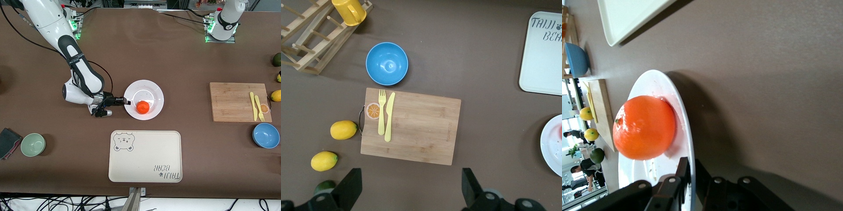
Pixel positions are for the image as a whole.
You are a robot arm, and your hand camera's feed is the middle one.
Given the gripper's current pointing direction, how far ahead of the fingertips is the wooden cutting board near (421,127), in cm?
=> About 42.3 cm.
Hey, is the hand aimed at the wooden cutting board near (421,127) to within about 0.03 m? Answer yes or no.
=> no
